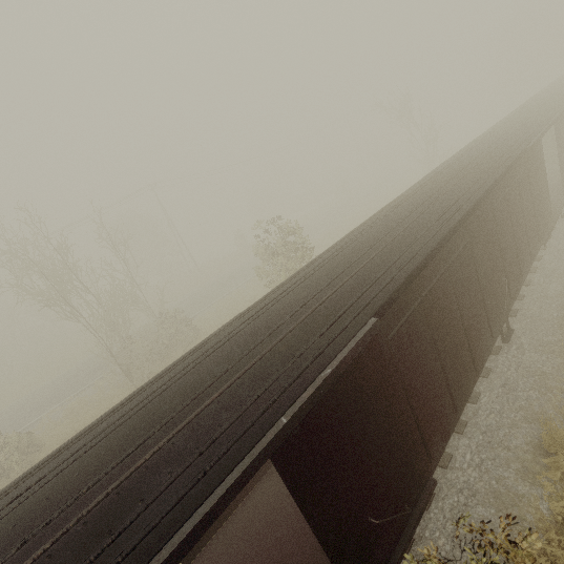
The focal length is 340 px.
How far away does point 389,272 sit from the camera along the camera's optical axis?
6.03 metres

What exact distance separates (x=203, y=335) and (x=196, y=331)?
504 mm

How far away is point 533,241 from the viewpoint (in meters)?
11.3

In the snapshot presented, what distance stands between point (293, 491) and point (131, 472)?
6.01ft

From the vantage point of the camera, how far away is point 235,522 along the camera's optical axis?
6927mm

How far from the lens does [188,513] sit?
3105mm

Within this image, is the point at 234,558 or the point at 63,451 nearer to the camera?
the point at 63,451

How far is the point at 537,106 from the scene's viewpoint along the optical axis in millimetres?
16981

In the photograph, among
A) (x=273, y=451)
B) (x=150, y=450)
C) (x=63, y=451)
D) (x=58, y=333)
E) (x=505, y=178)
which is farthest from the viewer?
(x=58, y=333)

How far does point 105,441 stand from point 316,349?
9.97ft

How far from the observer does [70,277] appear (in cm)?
1875

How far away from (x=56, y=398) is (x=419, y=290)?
2609 centimetres

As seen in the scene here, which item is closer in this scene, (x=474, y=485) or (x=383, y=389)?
(x=383, y=389)

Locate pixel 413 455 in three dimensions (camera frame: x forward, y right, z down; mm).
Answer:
(5666, 2296, 3021)

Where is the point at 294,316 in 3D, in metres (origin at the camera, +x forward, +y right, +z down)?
(5.64, 0.22, 0.59)

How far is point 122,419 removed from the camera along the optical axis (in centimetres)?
491

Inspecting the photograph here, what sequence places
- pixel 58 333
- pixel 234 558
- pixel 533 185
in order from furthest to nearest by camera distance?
1. pixel 58 333
2. pixel 533 185
3. pixel 234 558

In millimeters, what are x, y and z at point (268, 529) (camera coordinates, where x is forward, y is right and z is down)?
(6466, -255, 4852)

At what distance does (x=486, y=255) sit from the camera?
834 centimetres

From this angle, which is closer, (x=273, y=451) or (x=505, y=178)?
(x=273, y=451)
